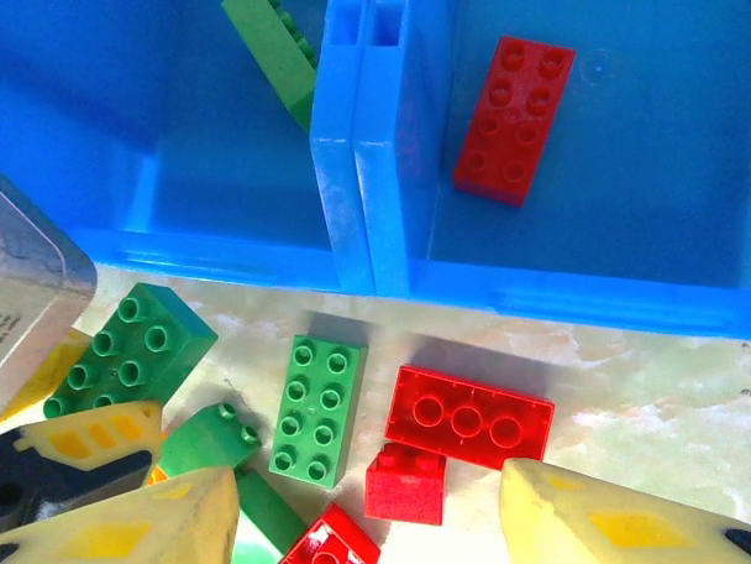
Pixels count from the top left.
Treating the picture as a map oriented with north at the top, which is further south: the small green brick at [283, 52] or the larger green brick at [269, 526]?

The larger green brick.

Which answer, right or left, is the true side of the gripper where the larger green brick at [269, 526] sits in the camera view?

Left.

